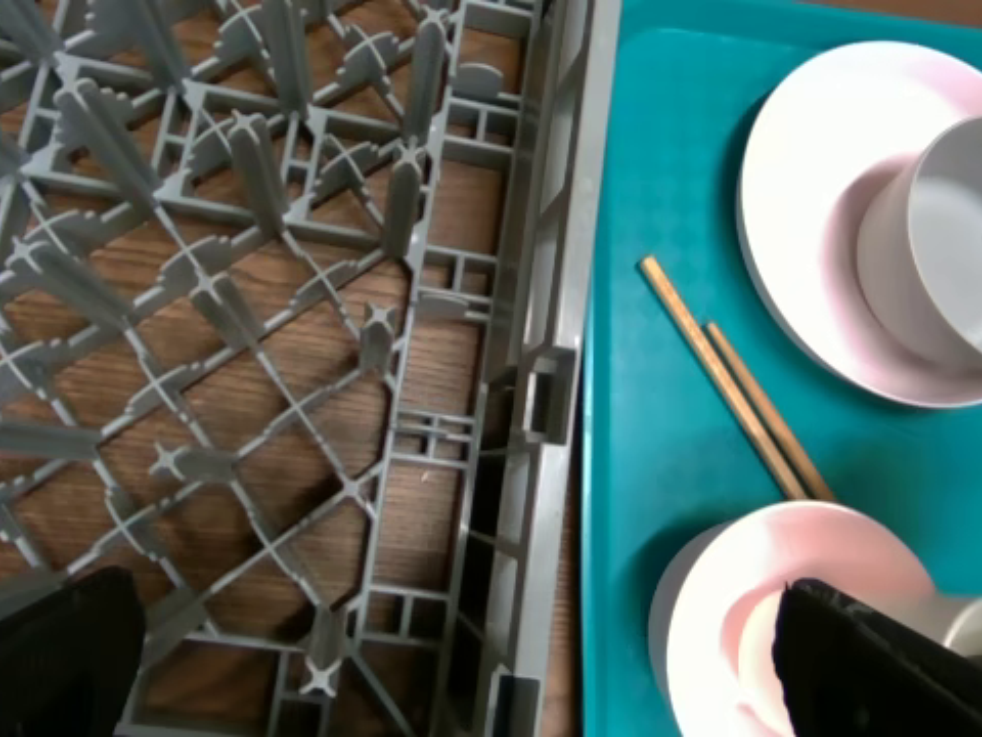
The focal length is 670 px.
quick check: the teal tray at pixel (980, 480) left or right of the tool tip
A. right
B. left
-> A
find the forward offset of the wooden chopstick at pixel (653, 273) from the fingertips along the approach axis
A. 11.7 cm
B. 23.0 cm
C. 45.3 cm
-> B
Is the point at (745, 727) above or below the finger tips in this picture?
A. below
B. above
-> A
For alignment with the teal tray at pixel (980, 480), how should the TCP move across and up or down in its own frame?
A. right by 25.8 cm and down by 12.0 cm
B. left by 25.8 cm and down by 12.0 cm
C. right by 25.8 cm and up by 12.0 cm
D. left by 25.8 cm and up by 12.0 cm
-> A
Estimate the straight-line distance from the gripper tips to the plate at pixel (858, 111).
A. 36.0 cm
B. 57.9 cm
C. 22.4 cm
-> A
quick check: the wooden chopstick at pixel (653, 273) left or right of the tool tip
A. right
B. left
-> A
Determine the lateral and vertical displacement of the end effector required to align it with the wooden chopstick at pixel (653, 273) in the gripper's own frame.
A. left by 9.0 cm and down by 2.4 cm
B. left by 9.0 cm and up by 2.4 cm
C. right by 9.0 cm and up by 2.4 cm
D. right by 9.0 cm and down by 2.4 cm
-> D
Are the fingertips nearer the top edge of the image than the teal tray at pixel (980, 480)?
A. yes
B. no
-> B
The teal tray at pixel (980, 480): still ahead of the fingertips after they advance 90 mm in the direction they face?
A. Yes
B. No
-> A
